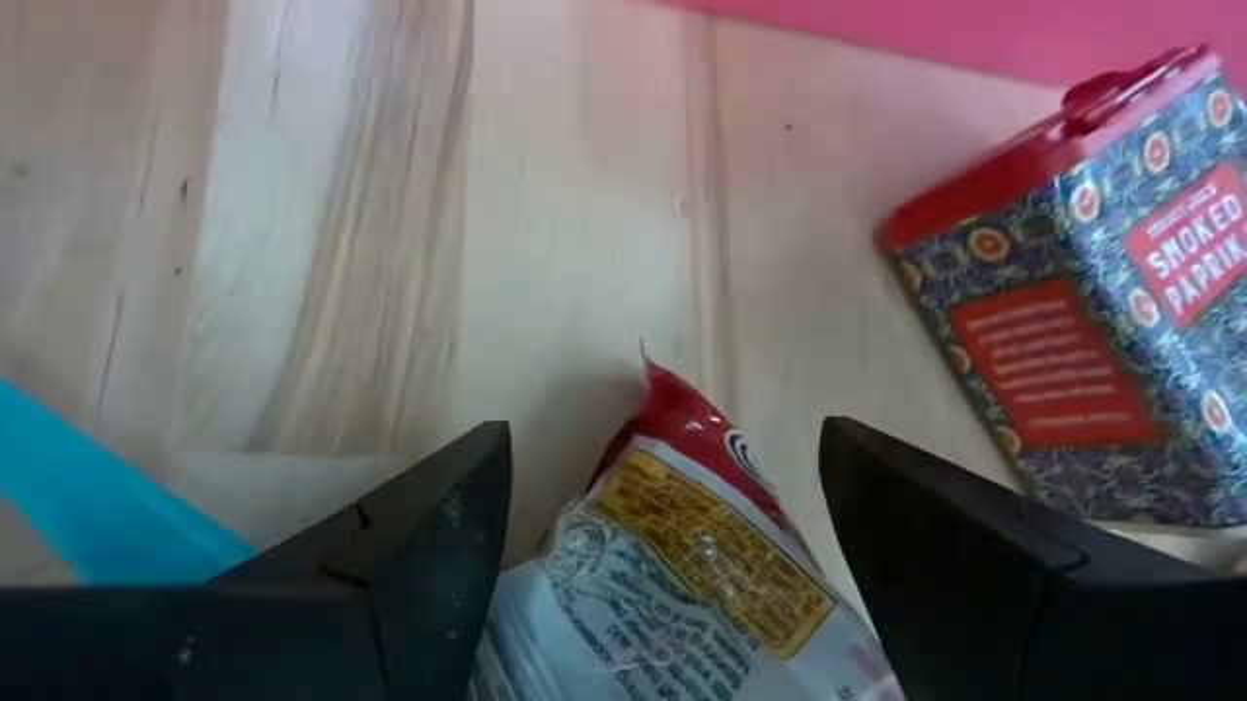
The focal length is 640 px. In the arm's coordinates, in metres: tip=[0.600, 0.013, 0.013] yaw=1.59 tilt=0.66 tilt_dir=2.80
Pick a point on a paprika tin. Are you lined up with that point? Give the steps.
Paprika tin: at (1092, 293)
Going straight down, the gripper lands at: (682, 454)
Error right in the image ~ 0.071 m
Error up in the image ~ 0.029 m
Image right, in the arm's axes = (cos(yaw), sin(yaw)) = (cos(1.59), sin(1.59)) = (-0.019, 1.000)
Image up, in the arm's axes = (-sin(yaw), cos(yaw)) = (-1.000, -0.019)
Move = error right * image right + error up * image up = 0.071 * (-0.019, 1.000) + 0.029 * (-1.000, -0.019) = (-0.030, 0.070) m
Target = tip + move = (0.600, 0.013) + (-0.030, 0.070) = (0.570, 0.083) m
Distance to move = sqrt((-0.030)**2 + 0.070**2) = 0.076 m
Lined up (within 0.02 m)? 0.076 >= 0.02, so no
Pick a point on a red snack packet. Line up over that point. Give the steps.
Red snack packet: at (671, 555)
Going straight down, the gripper lands at: (682, 454)
Error right in the image ~ -0.010 m
Error up in the image ~ -0.016 m
Image right, in the arm's axes = (cos(yaw), sin(yaw)) = (cos(1.59), sin(1.59)) = (-0.019, 1.000)
Image up, in the arm's axes = (-sin(yaw), cos(yaw)) = (-1.000, -0.019)
Move = error right * image right + error up * image up = -0.010 * (-0.019, 1.000) + (-0.016) * (-1.000, -0.019) = (0.016, -0.010) m
Target = tip + move = (0.600, 0.013) + (0.016, -0.010) = (0.616, 0.003) m
Distance to move = sqrt(0.016**2 + (-0.010)**2) = 0.019 m
Lined up before moving (within 0.02 m)? 0.019 < 0.02, so yes
